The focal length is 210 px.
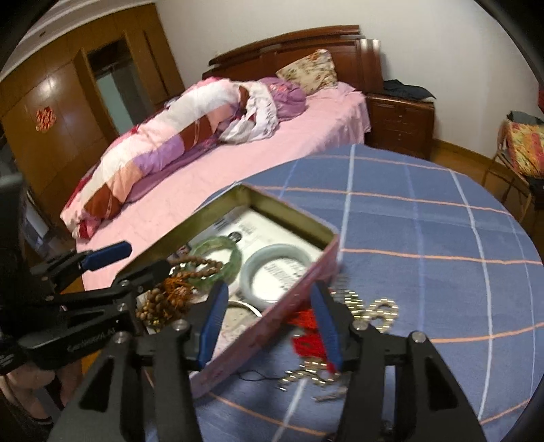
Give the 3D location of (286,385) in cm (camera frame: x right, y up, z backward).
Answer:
(1.7, -12.2, -13.3)

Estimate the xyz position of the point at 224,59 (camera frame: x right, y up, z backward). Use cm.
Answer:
(-45.6, 194.2, -170.5)

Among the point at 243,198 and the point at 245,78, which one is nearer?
the point at 243,198

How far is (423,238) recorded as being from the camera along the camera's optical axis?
18.3 centimetres

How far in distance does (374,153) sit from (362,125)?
1105mm

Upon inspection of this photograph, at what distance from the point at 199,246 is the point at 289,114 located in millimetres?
1009

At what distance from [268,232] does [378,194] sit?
15.3 cm

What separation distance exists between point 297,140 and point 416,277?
2.433 ft

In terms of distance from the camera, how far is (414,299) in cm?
14.9

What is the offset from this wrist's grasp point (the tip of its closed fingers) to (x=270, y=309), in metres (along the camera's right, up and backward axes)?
(0.002, -0.016, -0.006)

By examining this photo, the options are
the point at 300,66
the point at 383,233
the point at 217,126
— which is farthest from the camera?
the point at 300,66

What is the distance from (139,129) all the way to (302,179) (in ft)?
2.941

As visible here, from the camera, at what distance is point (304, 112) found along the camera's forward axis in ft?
3.416

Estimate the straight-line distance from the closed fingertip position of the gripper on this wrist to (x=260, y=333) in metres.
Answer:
0.040

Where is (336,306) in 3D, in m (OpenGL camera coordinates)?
(0.033, -0.034, -0.089)

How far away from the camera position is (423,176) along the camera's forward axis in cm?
24.0

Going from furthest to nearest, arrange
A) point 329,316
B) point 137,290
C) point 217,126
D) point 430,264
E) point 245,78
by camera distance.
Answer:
point 245,78 > point 217,126 > point 430,264 > point 137,290 > point 329,316

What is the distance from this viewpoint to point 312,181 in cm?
28.8

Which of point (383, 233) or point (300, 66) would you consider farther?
point (300, 66)

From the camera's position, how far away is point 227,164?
0.753 m

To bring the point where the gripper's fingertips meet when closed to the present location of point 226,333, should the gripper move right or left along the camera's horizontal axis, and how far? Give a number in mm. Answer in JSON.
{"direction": "left", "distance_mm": 36}

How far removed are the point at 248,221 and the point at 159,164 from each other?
0.723 meters

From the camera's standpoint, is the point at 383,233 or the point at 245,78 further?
the point at 245,78

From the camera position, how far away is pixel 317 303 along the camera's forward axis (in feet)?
0.332

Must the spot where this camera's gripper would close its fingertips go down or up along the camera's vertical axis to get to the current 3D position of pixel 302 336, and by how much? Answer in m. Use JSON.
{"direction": "down", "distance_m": 0.041}

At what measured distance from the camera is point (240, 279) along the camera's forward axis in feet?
0.641

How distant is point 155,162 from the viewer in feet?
2.496
